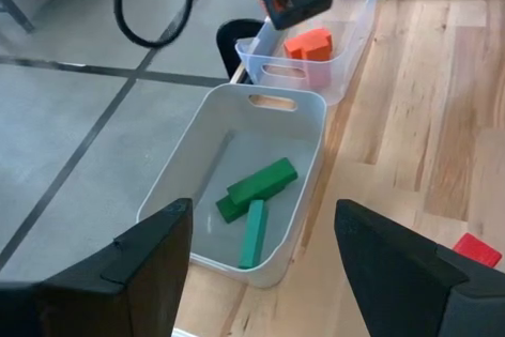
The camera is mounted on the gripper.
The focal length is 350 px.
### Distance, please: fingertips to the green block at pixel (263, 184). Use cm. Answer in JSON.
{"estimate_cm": 26.1}

